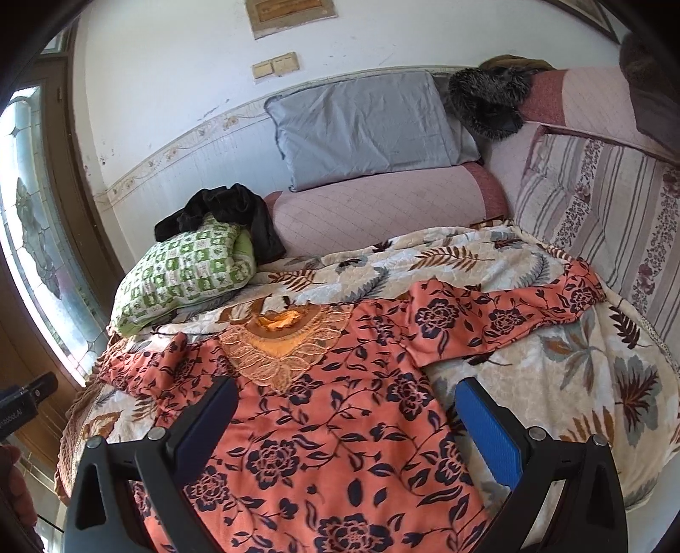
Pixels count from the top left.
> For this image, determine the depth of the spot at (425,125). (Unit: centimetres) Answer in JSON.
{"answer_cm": 67}
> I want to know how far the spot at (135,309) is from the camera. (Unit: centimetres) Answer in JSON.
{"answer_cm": 56}
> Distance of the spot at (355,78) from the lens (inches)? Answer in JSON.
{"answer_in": 25}
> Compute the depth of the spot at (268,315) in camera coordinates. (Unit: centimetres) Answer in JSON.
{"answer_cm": 55}
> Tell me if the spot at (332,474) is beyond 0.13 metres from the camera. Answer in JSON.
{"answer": true}
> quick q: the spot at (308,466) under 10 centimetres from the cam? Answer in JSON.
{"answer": false}
